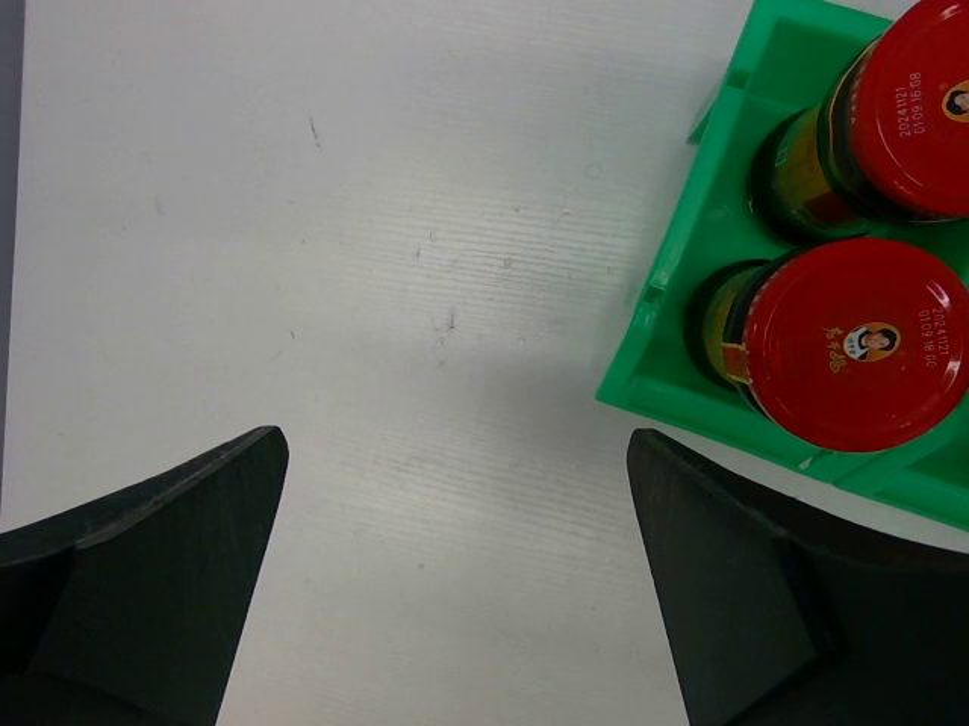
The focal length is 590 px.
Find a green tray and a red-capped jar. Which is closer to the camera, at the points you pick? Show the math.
Green tray: pixel (795, 46), depth ≈ 23.8 cm
Red-capped jar: pixel (839, 339), depth ≈ 17.7 cm
Depths: 17.7 < 23.8
Closer: red-capped jar
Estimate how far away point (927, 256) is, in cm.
17.2
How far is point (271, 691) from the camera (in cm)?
38.2
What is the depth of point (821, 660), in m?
0.07
